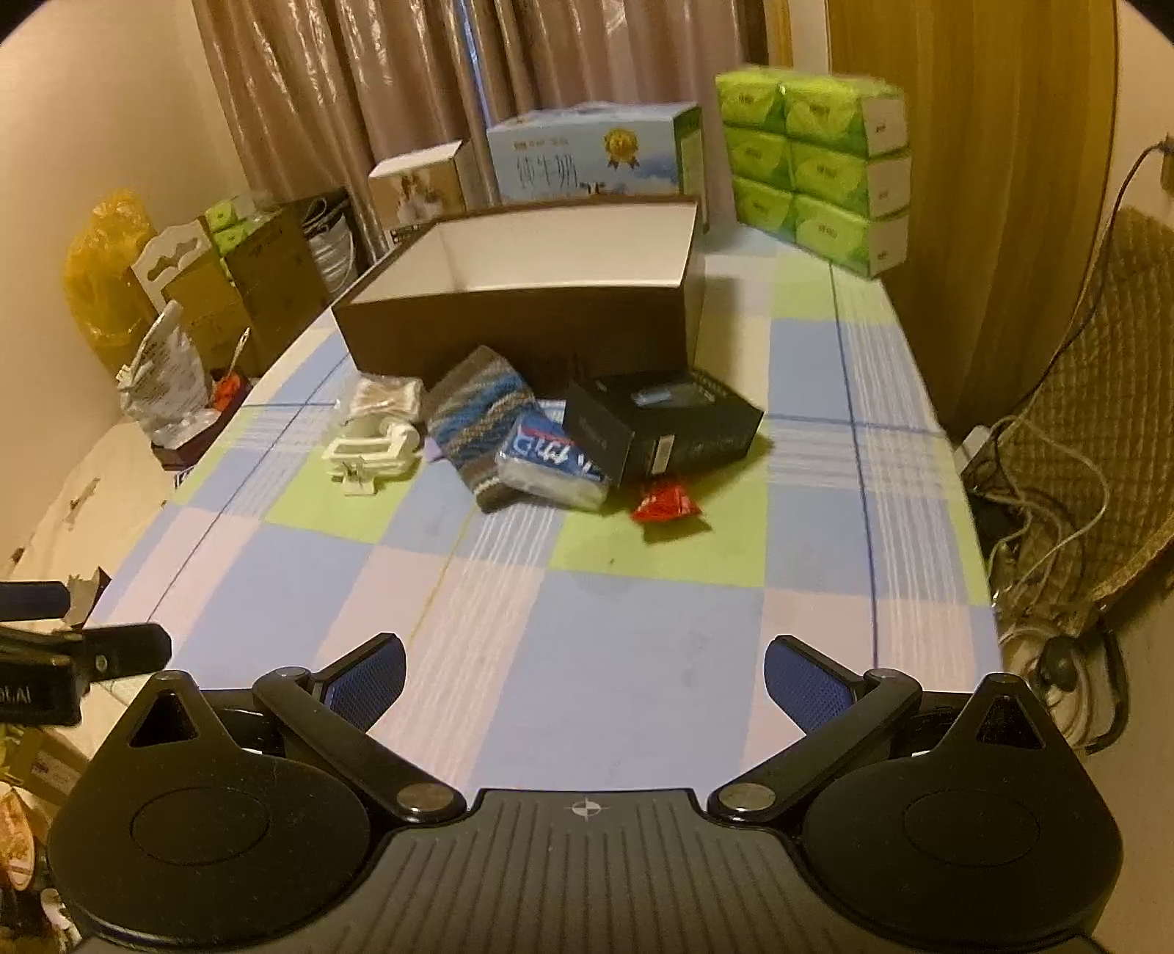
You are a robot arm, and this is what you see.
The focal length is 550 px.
### Which is closer to the camera if you compare the tissue pack at 866,187 and the red packet at 666,501?
The red packet

### The black carton at 646,425 and the brown box at 572,289: which of them is farther from the lens?
The brown box

### How long is the black carton at 646,425? A rough figure will do.
15 cm

